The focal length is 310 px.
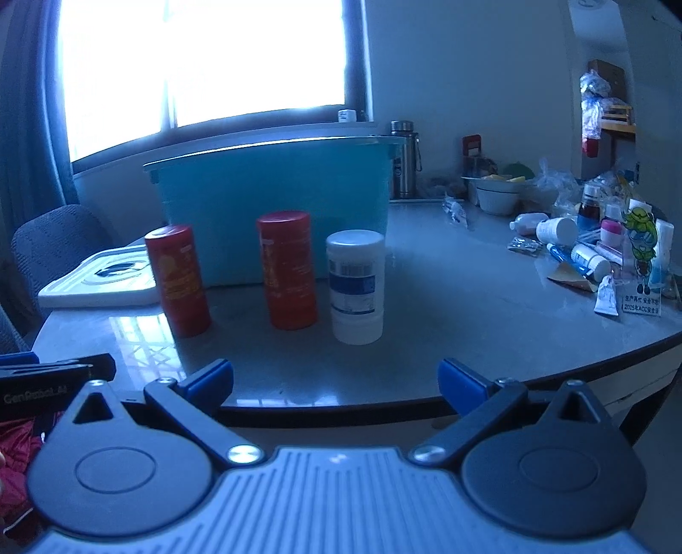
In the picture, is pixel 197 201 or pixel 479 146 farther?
pixel 479 146

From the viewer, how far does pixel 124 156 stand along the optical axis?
3.120ft

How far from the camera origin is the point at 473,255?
46.2 cm

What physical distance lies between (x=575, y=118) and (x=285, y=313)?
1295 millimetres

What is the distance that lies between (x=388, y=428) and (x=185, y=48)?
133.6 cm

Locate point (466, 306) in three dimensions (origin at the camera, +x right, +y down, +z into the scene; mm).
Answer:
(142, 20, 327)

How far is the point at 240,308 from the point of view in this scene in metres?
0.346

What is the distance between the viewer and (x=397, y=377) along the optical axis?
23.7cm

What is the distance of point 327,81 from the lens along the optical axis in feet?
3.153

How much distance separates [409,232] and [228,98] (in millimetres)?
881

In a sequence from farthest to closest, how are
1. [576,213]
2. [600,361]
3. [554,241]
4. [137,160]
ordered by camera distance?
1. [137,160]
2. [576,213]
3. [554,241]
4. [600,361]

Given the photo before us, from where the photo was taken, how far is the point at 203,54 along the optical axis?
0.866 metres

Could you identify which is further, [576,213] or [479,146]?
[479,146]

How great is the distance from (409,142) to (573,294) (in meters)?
0.676

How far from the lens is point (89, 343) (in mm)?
281

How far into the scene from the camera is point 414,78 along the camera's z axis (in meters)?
0.800

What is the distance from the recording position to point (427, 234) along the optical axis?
1.852 ft

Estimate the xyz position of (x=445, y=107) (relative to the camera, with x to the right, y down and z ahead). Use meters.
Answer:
(0.336, -0.561, 0.834)

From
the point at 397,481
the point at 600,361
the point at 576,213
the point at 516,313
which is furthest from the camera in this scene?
the point at 576,213

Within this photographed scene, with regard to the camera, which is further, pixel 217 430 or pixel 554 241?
pixel 554 241

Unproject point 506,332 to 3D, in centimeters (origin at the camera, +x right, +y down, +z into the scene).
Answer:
(16.5, 4.4, 27.7)

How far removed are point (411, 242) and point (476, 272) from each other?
0.150m

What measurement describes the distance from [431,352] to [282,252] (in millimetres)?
153
